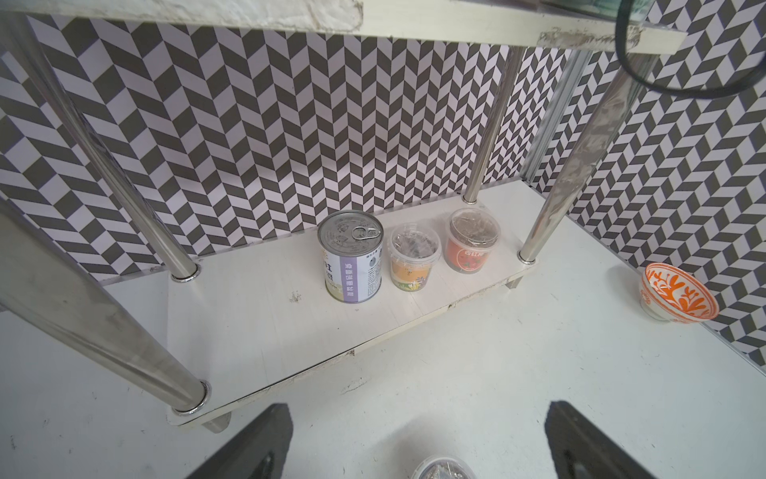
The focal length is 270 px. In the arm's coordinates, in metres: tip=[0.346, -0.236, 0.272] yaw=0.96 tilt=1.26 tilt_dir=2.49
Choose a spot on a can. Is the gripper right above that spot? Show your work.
Can: at (349, 233)
Spot straight below the gripper: below the picture
Error right in the picture ≈ -0.050 m
Error up in the picture ≈ 0.204 m
Picture right, in the arm's axes = (cos(yaw), sin(yaw)) = (cos(0.96), sin(0.96)) = (0.574, 0.819)
Picture up, in the arm's axes = (-sin(yaw), cos(yaw)) = (-0.819, 0.574)
Move = error right × picture right + error up × picture up = -0.050 × (0.574, 0.819) + 0.204 × (-0.819, 0.574) = (-0.196, 0.076) m
New position = tip + move = (0.346, -0.236) + (-0.196, 0.076) = (0.150, -0.160) m
Distance to move = √((-0.196)² + 0.076²) = 0.210 m
Lined up (within 0.02 m)? 0.210 ≥ 0.02, so no
